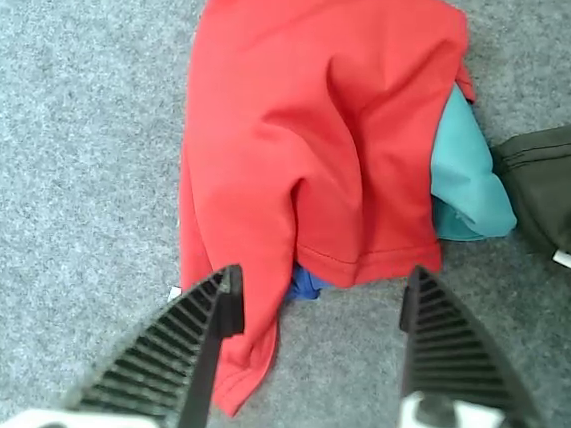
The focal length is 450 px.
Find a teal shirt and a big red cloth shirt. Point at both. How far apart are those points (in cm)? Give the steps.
Teal shirt: at (466, 181), depth ≈ 22.8 cm
Big red cloth shirt: at (321, 110), depth ≈ 21.2 cm
Difference in the image plane ≈ 8.2 cm
Depth difference = 22.8 - 21.2 = 1.6 cm
Distance = √(difference in the image plane² + depth difference²) = √(8.2² + 1.6²) = 8.4 cm
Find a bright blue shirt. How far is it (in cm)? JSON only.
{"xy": [306, 283], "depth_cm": 26.9}
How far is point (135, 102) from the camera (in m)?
0.329
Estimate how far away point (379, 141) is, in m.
0.235
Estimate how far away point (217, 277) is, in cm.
12.5
